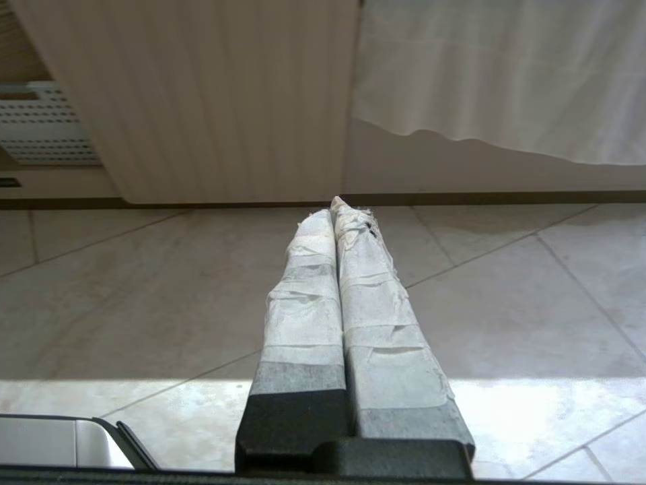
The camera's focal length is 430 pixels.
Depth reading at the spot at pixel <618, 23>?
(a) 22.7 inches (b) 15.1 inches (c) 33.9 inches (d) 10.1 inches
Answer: (a)
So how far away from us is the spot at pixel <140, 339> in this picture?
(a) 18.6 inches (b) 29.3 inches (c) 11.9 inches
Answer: (b)
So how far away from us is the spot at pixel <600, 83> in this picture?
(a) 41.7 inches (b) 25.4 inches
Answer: (b)
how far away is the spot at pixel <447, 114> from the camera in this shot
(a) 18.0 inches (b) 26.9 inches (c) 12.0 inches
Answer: (b)
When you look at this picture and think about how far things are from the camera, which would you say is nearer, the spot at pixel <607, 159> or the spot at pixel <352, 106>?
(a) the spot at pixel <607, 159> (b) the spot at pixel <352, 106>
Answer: (b)
